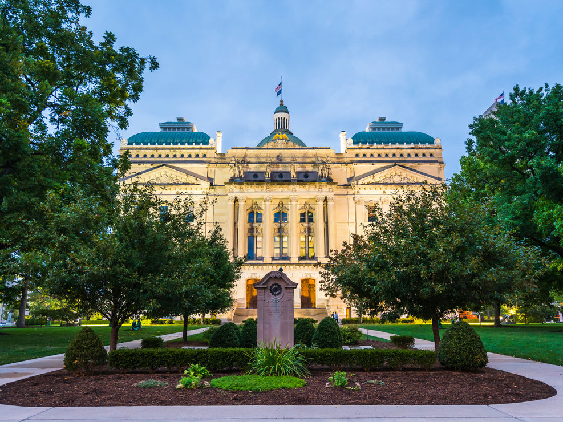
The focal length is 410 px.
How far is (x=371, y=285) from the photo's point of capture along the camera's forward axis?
15117mm

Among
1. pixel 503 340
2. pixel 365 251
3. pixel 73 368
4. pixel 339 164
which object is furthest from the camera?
pixel 339 164

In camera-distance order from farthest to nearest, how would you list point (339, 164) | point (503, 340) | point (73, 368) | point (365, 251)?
point (339, 164) > point (503, 340) > point (365, 251) > point (73, 368)

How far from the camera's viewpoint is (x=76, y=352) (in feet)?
40.1

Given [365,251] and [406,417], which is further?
[365,251]

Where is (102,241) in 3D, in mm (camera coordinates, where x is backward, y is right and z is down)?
(-12942, -5637, 959)

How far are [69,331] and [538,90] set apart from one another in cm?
4435

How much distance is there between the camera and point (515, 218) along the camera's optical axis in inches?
1183

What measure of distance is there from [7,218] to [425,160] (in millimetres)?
64018

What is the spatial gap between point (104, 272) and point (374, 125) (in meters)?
71.1

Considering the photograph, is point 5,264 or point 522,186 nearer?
point 5,264

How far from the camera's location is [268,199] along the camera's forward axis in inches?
2567

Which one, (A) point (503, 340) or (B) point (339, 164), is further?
(B) point (339, 164)

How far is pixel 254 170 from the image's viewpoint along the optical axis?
224 feet

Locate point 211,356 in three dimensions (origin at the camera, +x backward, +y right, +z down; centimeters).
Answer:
(-1260, -214, 447)

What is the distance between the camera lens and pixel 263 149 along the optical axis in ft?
229

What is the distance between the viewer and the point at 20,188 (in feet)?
64.9

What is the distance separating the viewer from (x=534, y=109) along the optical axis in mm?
30267

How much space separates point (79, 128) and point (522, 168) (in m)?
30.2

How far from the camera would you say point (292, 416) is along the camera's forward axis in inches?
302

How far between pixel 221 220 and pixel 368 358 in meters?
55.8

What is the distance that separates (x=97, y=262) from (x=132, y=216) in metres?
2.09

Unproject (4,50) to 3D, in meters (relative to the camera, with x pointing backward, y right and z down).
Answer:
(-19.81, -13.32, -7.73)
